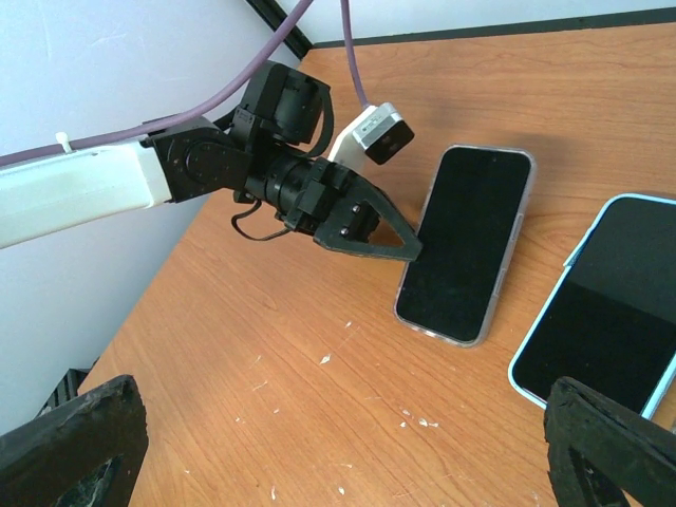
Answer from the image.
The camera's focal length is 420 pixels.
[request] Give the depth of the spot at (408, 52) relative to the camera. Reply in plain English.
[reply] Approximately 0.528 m.
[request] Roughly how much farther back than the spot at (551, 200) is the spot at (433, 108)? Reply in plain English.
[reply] Looks like 0.134 m.
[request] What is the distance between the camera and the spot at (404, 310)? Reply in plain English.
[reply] I'd estimate 0.335 m.
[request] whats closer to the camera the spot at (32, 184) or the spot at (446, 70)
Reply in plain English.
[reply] The spot at (32, 184), I think.
